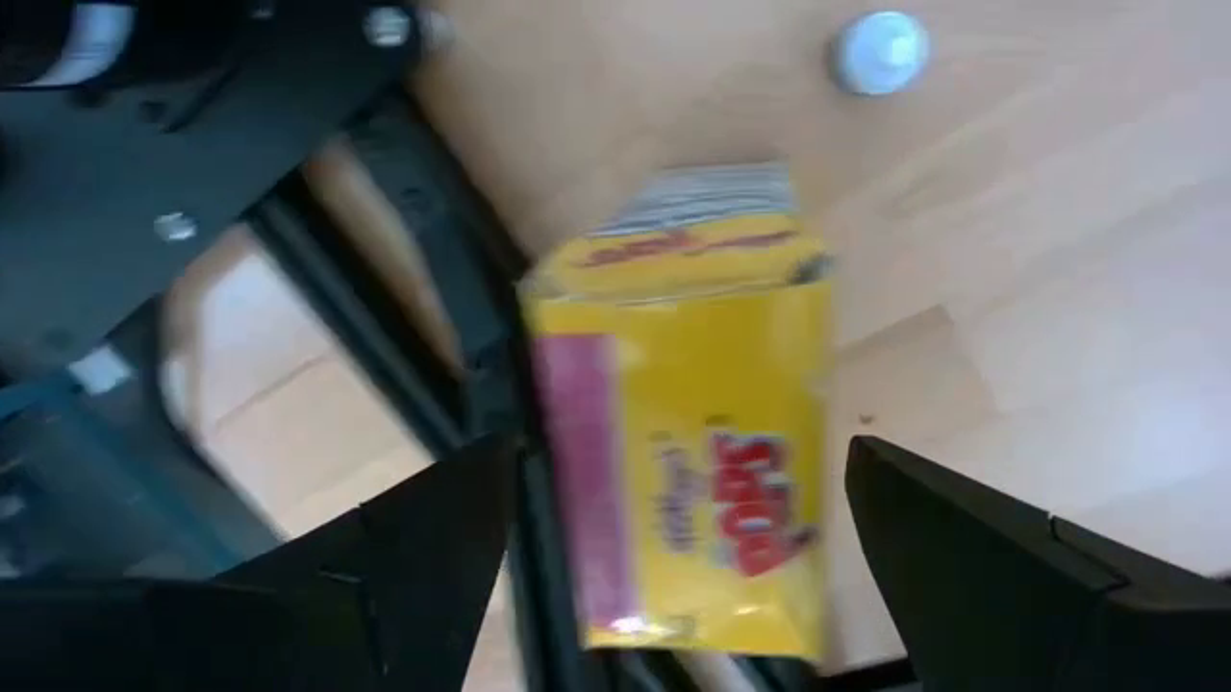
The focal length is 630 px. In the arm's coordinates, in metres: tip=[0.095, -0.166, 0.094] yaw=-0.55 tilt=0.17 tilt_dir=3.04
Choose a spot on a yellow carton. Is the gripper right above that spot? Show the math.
Yellow carton: pixel (689, 452)
Going straight down, the gripper lands at: (678, 460)
Offset right in the image: about 0.002 m
Offset up in the image: about 0.013 m
Image right, in the arm's axes = (cos(yaw), sin(yaw)) = (cos(-0.55), sin(-0.55)) = (0.853, -0.523)
Image up, in the arm's axes = (-sin(yaw), cos(yaw)) = (0.523, 0.853)
Move = offset right * image right + offset up * image up = 0.002 * (0.853, -0.523) + 0.013 * (0.523, 0.853) = (0.009, 0.010) m
New position = tip + move = (0.095, -0.166) + (0.009, 0.010) = (0.104, -0.156) m
Distance to move = sqrt(0.009^2 + 0.010^2) = 0.013 m
Lined up (within 0.02 m)? 0.013 < 0.02, so yes
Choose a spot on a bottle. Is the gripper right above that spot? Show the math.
Bottle: pixel (879, 52)
Going straight down, the gripper lands at: (678, 460)
Offset right in the image: about 0.039 m
Offset up in the image: about 0.067 m
Image right, in the arm's axes = (cos(yaw), sin(yaw)) = (cos(-0.55), sin(-0.55)) = (0.853, -0.523)
Image up, in the arm's axes = (-sin(yaw), cos(yaw)) = (0.523, 0.853)
Move = offset right * image right + offset up * image up = 0.039 * (0.853, -0.523) + 0.067 * (0.523, 0.853) = (0.068, 0.037) m
New position = tip + move = (0.095, -0.166) + (0.068, 0.037) = (0.163, -0.129) m
Distance to move = sqrt(0.068^2 + 0.037^2) = 0.077 m
Lined up (within 0.02 m)? 0.077 >= 0.02, so no
